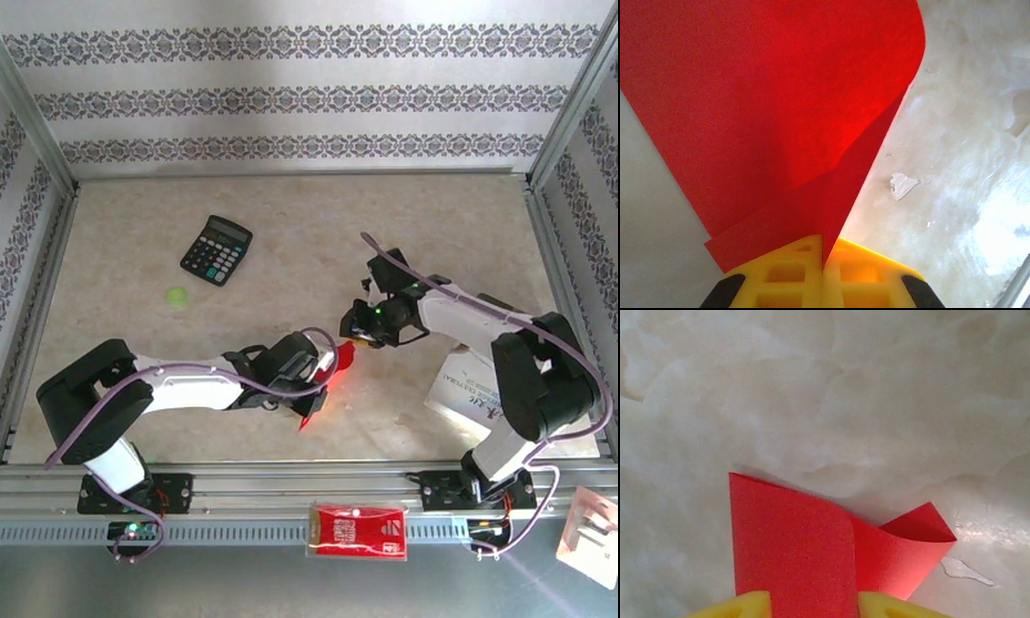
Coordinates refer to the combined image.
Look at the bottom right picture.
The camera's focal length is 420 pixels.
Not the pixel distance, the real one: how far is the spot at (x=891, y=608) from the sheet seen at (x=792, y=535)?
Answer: 75mm.
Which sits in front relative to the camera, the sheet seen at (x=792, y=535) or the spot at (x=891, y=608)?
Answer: The spot at (x=891, y=608).
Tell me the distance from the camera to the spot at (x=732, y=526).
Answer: 168mm.
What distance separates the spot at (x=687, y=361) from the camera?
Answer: 149mm.
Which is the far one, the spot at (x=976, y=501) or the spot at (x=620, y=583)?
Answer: The spot at (x=620, y=583).
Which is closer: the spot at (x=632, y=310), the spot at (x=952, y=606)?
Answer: The spot at (x=952, y=606).
